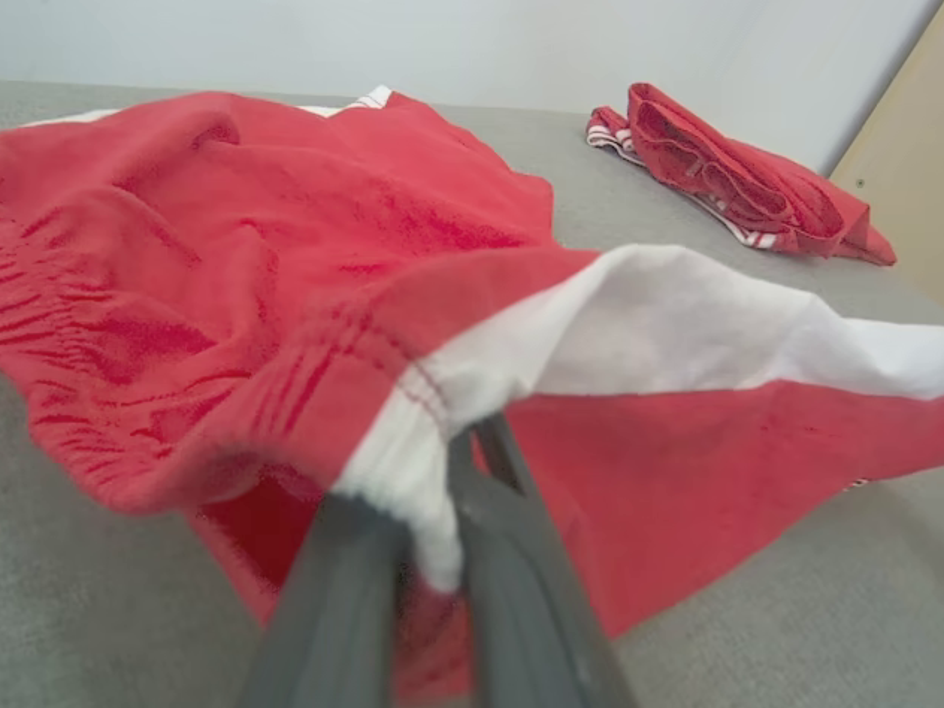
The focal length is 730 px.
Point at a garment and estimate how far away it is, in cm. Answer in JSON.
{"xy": [780, 206], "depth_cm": 42.3}
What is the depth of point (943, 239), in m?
1.10
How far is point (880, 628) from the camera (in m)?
0.22
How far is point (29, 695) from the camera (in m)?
0.13
